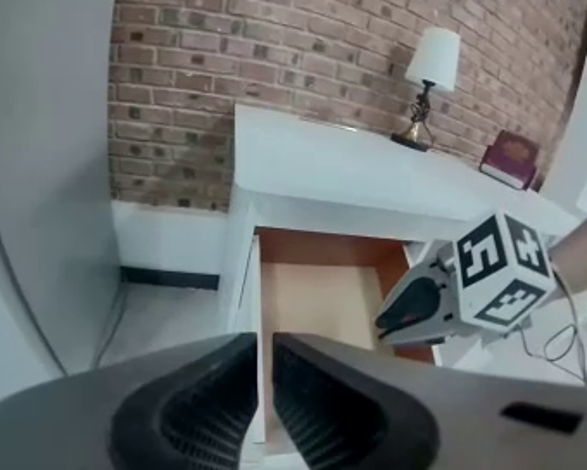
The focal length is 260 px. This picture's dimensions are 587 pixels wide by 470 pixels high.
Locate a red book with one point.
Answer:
(511, 158)

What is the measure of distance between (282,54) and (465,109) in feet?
2.579

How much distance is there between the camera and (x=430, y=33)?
608mm

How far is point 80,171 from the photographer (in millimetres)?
485

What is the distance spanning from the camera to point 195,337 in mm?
868

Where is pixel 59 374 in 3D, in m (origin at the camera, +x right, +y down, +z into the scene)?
(-0.511, 0.337, 0.424)

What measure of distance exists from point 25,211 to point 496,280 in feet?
2.029

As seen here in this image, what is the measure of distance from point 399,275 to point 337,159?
251 mm

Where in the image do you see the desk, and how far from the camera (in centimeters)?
(363, 165), 44.0 centimeters

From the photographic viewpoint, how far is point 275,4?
0.568m

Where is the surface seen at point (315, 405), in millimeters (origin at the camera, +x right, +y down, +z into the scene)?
(8, 59, 84)

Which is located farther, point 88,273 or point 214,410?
point 88,273

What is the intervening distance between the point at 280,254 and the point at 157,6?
74.9cm

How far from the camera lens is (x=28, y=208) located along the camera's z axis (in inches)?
12.17

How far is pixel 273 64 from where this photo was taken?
673 mm

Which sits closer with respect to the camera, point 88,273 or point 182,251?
point 88,273

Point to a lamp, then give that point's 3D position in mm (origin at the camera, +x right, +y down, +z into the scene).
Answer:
(434,76), at (424, -445, 634)

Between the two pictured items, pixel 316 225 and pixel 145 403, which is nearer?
pixel 145 403

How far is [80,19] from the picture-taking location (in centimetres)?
30.9

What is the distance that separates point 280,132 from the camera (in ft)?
1.641
